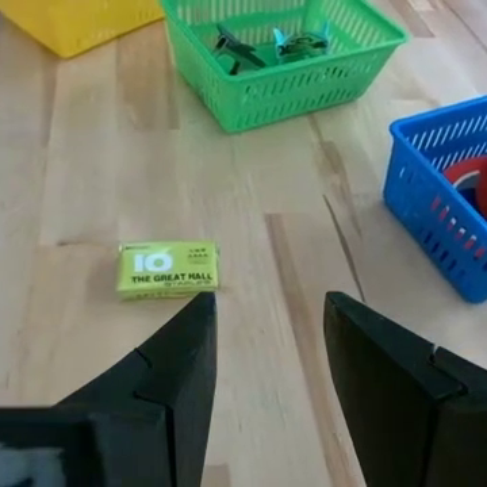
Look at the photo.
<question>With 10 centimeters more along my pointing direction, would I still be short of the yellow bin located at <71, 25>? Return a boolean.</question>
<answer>True</answer>
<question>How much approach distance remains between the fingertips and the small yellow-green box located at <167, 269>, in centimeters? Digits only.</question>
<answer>11.5</answer>
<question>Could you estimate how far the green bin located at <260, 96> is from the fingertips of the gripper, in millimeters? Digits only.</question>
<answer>219</answer>
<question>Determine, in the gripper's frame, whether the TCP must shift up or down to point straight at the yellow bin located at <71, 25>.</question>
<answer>up</answer>
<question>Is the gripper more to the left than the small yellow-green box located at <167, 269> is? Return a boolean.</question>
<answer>False</answer>
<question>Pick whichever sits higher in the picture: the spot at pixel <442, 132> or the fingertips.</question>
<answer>The spot at pixel <442, 132></answer>
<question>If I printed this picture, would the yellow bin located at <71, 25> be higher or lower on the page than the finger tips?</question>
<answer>Higher</answer>
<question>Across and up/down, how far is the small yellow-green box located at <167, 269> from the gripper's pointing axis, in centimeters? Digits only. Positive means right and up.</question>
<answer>[-4.8, -3.8]</answer>
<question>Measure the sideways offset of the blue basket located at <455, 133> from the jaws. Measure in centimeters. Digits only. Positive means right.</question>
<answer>12.8</answer>
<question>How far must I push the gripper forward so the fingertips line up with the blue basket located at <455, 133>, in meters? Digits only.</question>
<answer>0.195</answer>
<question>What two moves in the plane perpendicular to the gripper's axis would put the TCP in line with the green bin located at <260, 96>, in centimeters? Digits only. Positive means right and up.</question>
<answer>[0.3, 4.3]</answer>
